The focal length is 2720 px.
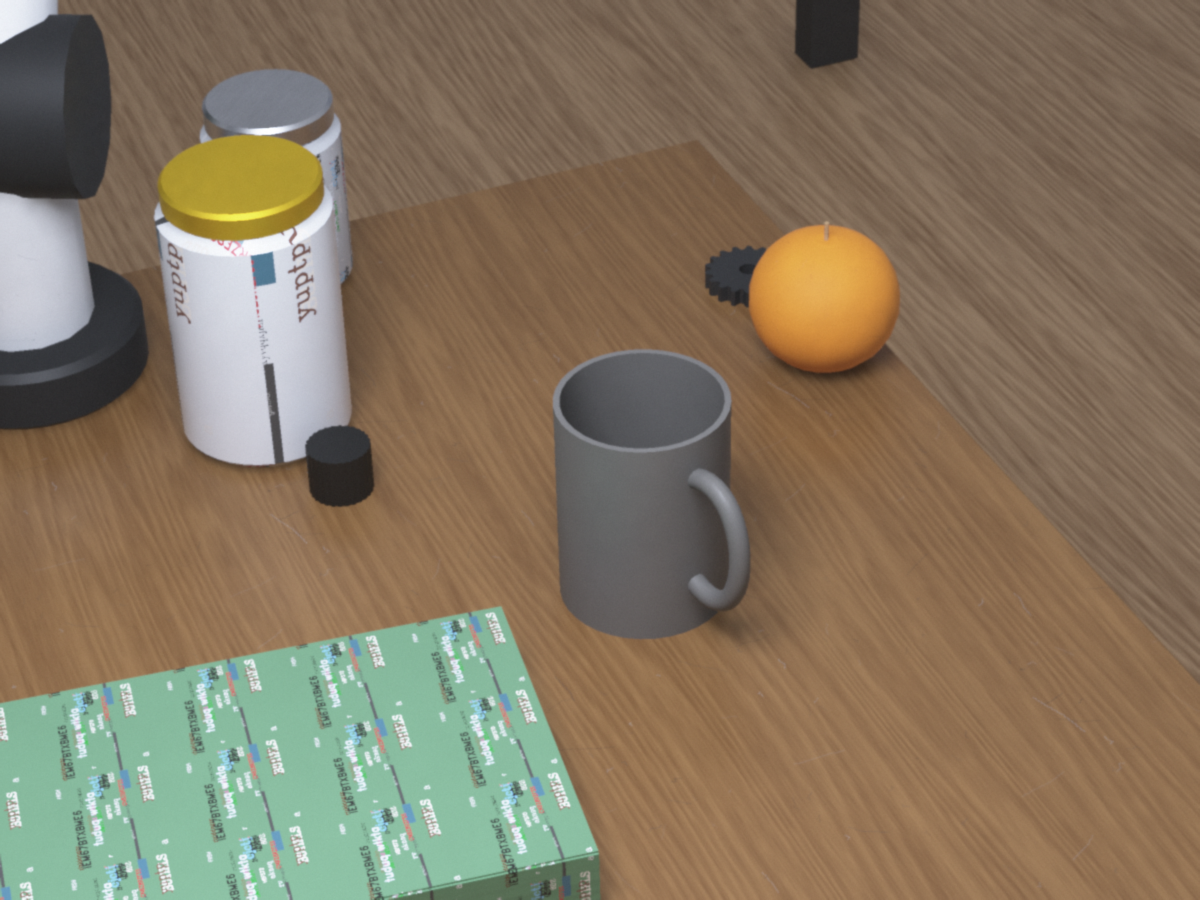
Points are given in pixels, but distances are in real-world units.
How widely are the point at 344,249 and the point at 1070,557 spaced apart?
45.1 cm

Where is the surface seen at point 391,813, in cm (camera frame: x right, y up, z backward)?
(-8.7, -15.3, -114.3)

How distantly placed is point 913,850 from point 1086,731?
0.112 meters

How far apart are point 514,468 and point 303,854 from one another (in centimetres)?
32.0

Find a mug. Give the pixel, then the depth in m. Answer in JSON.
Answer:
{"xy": [647, 500], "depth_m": 1.233}

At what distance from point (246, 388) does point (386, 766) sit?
270 mm

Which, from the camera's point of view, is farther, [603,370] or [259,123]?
[259,123]

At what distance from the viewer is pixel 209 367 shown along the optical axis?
1.359 m

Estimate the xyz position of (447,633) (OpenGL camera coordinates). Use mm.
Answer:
(-69, -83, -1237)

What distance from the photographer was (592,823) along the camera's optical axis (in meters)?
1.183

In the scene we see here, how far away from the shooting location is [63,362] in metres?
1.416

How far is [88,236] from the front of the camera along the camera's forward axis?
3.267 metres

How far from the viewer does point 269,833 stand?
1135mm

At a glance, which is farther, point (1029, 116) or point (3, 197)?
point (1029, 116)

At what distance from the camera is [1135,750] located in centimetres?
121.3

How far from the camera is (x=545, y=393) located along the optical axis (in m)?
1.446

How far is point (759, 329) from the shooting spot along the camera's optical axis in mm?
1438

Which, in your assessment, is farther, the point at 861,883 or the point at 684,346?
the point at 684,346
